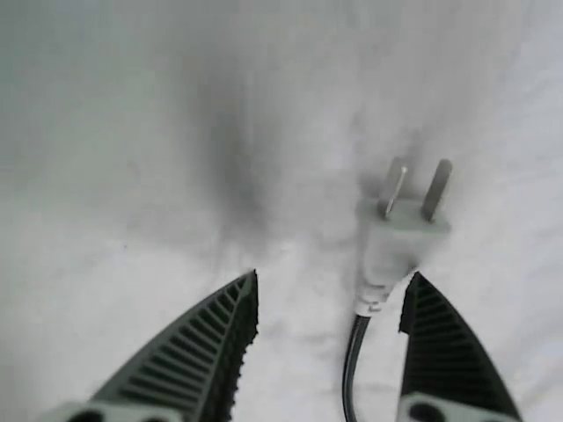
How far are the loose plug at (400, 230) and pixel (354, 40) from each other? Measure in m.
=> 0.05 m.
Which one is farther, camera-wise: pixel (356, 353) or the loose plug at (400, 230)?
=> Pixel (356, 353).
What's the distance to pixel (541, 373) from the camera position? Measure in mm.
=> 142 mm.
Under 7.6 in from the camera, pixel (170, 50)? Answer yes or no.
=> Yes.
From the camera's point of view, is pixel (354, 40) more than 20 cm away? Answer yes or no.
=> No.
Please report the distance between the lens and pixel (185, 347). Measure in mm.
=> 94 mm.
